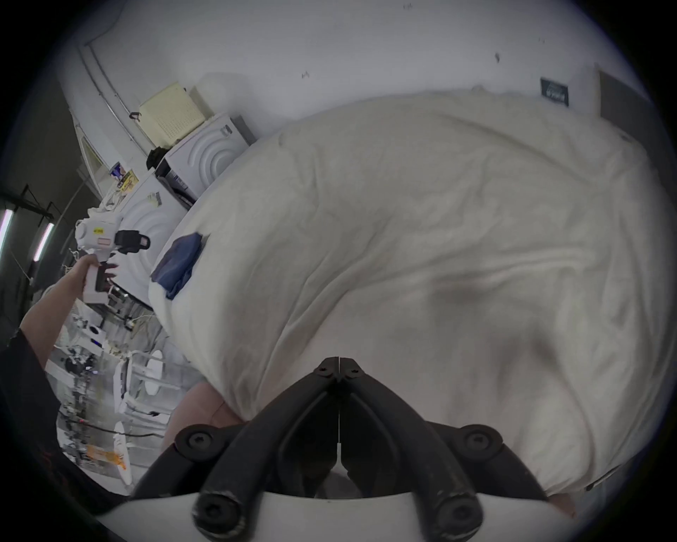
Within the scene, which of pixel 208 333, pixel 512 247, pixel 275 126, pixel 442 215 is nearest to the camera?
pixel 512 247

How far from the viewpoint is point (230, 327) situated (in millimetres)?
260

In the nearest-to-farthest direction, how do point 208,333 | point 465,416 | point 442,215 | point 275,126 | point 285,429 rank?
point 285,429, point 465,416, point 442,215, point 208,333, point 275,126

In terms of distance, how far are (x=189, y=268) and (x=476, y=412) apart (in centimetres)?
58.2

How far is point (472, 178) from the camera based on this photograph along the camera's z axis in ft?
0.749

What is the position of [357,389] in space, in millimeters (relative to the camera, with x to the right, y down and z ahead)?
(8, 51, 76)

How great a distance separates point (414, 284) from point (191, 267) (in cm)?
49.6

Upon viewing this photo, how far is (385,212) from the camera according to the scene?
256mm

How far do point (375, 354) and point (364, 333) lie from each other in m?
0.024

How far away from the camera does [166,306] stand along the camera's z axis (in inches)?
15.98

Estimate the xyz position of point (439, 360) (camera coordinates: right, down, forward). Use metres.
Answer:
(0.087, 0.077, 0.147)

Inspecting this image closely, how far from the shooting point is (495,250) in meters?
0.171

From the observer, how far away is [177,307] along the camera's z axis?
37.0cm

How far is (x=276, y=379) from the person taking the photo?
0.642 feet

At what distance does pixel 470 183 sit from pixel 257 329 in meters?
0.352

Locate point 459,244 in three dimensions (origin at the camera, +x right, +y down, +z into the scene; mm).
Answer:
(133, -30, 192)

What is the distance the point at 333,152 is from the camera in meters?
0.421

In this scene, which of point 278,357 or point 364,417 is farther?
point 278,357

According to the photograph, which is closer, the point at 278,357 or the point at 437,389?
the point at 437,389

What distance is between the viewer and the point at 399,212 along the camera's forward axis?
24.7 centimetres

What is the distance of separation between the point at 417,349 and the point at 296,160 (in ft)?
1.717

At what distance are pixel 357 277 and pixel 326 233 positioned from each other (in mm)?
91

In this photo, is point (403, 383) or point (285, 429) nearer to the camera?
point (285, 429)
